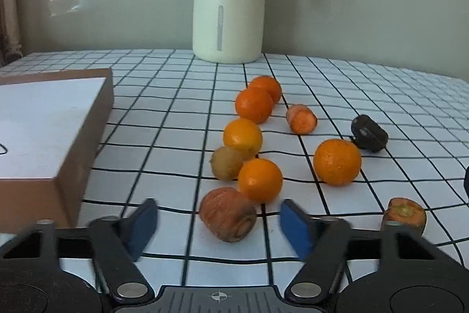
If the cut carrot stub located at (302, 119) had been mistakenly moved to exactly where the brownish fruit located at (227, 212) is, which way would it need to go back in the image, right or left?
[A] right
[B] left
A
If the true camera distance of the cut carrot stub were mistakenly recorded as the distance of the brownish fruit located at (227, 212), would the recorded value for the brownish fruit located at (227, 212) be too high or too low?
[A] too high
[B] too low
A
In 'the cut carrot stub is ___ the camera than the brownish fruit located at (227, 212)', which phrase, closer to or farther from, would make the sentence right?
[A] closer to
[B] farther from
B
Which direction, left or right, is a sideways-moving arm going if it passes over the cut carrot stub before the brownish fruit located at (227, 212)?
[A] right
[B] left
B
